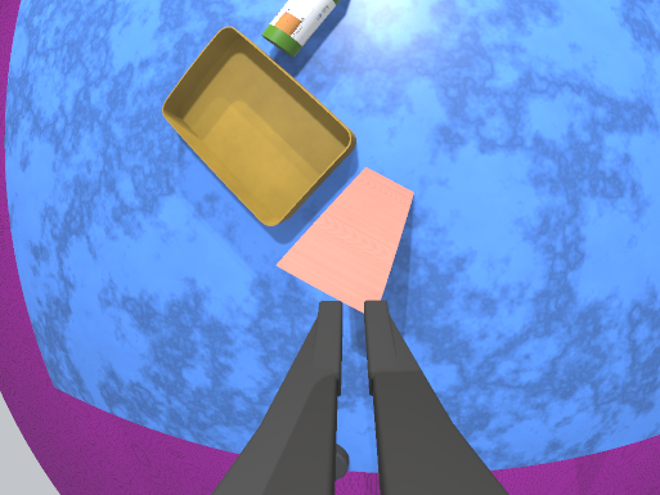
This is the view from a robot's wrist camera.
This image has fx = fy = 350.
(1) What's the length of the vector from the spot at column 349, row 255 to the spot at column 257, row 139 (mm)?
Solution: 231
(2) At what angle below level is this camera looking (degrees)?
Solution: 72
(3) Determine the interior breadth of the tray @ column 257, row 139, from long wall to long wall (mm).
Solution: 130
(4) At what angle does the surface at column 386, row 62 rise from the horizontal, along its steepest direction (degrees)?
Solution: 0
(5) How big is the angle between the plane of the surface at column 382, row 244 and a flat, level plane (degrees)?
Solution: 75
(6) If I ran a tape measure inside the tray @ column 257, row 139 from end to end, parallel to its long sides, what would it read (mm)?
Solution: 204
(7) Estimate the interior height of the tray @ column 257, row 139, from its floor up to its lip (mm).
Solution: 37
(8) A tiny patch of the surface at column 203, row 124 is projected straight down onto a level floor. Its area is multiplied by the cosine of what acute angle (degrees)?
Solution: 0
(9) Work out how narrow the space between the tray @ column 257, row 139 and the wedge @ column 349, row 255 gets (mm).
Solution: 23
